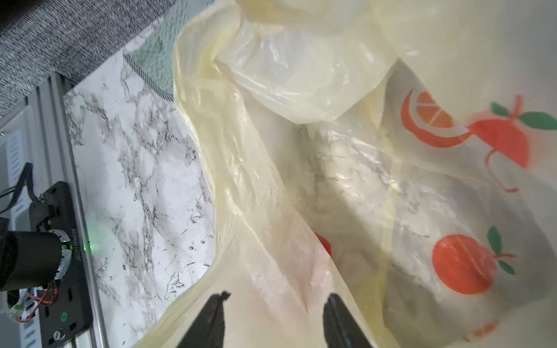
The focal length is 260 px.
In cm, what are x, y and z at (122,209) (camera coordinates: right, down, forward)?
(-21.0, 4.4, 35.1)

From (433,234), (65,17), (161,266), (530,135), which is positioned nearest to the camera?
(530,135)

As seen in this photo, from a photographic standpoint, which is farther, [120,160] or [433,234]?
[120,160]

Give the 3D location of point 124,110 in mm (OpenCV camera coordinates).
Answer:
(-237, -91, 399)

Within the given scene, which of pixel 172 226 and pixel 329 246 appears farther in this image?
pixel 172 226

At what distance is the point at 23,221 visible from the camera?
1.285 feet

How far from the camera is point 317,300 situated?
0.637ft

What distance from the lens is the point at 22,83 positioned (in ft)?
1.46

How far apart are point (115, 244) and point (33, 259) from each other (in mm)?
83

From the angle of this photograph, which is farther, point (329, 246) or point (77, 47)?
point (77, 47)

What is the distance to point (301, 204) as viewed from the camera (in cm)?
26.6

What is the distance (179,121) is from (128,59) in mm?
170

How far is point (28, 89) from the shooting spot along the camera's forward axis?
460mm

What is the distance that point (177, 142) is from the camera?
353 mm

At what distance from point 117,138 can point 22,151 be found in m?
0.20

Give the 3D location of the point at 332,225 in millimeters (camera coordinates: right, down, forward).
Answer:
(53, 47, 262)

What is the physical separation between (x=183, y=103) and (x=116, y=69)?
35.4 centimetres

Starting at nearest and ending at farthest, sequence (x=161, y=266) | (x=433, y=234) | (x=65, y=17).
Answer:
(x=433, y=234), (x=161, y=266), (x=65, y=17)

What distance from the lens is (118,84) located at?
1.376 ft

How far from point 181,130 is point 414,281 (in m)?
0.31

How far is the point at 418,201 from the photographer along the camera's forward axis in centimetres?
24.1

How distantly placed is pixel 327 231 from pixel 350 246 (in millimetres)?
25

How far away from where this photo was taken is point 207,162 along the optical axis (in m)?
0.19
